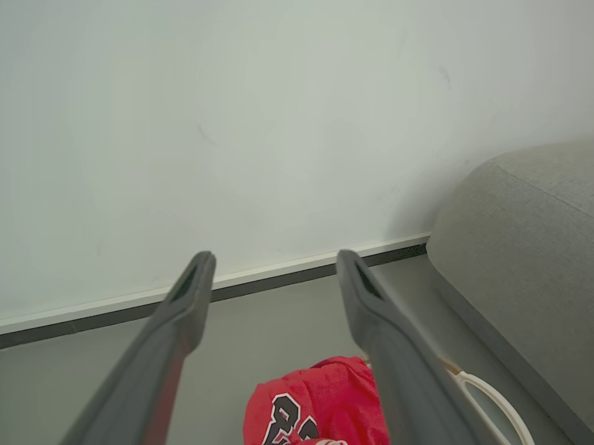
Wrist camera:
**How far is the spot at column 548, row 401 from me, looking through this camera? [millimetres] Digits only.**
465

**What's the range from the camera to the spot at column 276, row 262? [millimetres] Digits only.**
674

**What's the distance to the spot at column 481, row 135 from the camera position? [millimetres] Digits only.**
680

**Depth to the spot at column 19, row 144, please. [millimetres] Digits only.**
375

